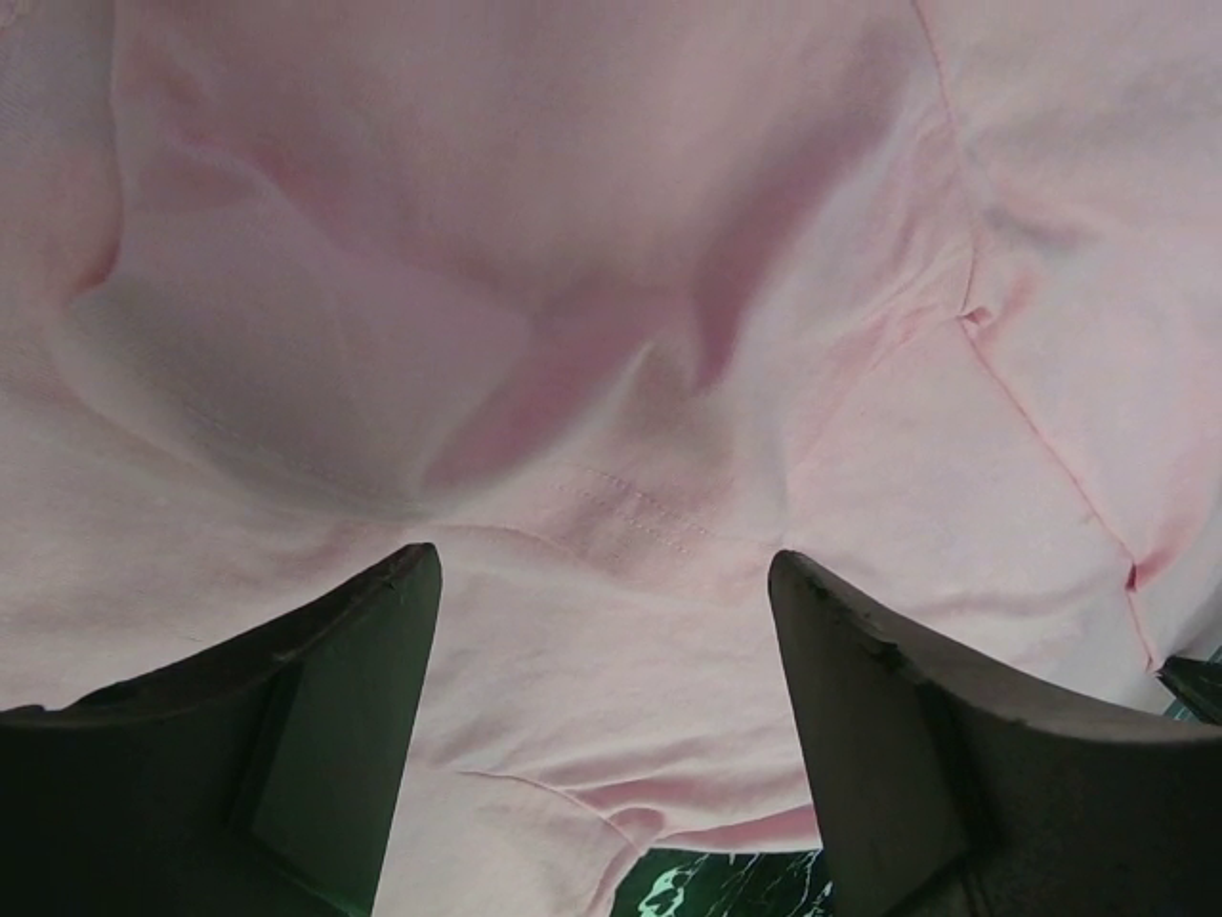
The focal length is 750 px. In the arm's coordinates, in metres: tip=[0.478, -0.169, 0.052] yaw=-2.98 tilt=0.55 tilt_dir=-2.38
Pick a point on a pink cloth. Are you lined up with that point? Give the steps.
Pink cloth: at (617, 300)
Spot straight below the gripper: (539, 475)
Error right in the image ≈ 0.020 m
Error up in the image ≈ 0.039 m
Image right, in the arm's axes = (cos(yaw), sin(yaw)) = (cos(-2.98), sin(-2.98)) = (-0.987, -0.161)
Image up, in the arm's axes = (-sin(yaw), cos(yaw)) = (0.161, -0.987)
Move = error right × image right + error up × image up = 0.020 × (-0.987, -0.161) + 0.039 × (0.161, -0.987) = (-0.013, -0.042) m
Target = tip + move = (0.478, -0.169) + (-0.013, -0.042) = (0.465, -0.211) m
Distance to move = √((-0.013)² + (-0.042)²) = 0.044 m
Lined up (within 0.02 m)? 0.044 ≥ 0.02, so no
